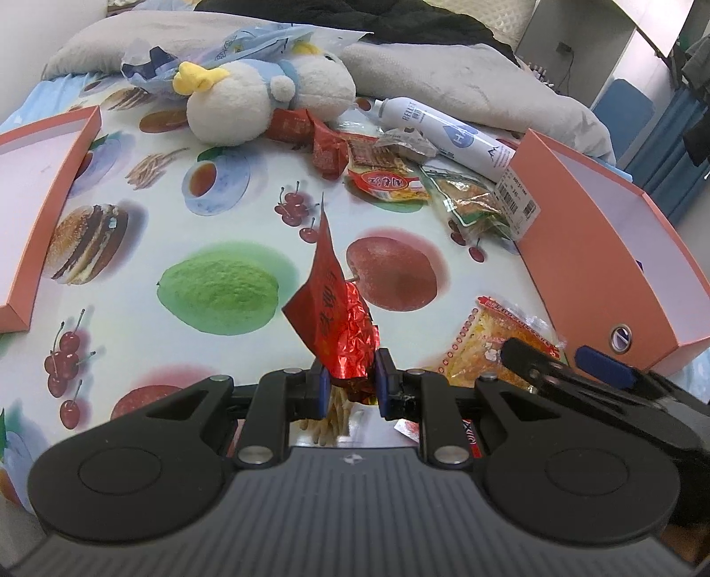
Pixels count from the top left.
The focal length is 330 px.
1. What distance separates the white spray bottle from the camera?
about 40.9 cm
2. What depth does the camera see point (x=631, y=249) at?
about 44.6 cm
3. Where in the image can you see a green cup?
I don't see a green cup.
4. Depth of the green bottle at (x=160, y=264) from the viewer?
I don't see a green bottle.
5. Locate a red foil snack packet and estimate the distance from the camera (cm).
(x=333, y=306), 12.7 cm
